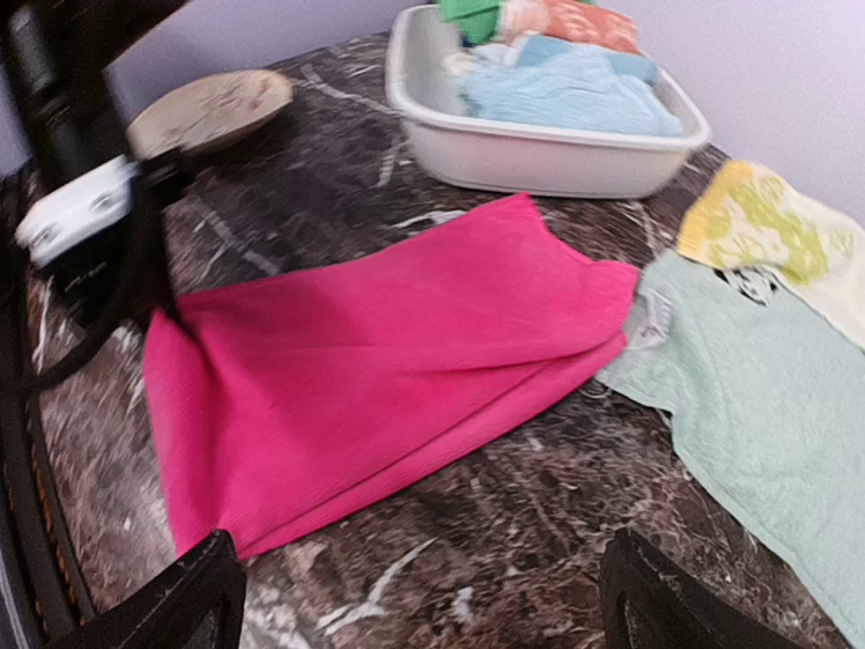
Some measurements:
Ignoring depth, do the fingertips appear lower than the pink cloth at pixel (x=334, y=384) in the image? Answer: yes
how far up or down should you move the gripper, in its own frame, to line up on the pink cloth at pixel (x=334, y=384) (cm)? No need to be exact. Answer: down 5
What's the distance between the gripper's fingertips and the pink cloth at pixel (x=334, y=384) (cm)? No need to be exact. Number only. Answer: 16
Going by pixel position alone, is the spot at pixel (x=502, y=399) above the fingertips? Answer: yes
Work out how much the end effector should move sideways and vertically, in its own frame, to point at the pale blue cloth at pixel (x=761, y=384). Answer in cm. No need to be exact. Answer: right 23 and down 6
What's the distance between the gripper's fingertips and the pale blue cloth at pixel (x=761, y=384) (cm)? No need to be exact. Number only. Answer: 28
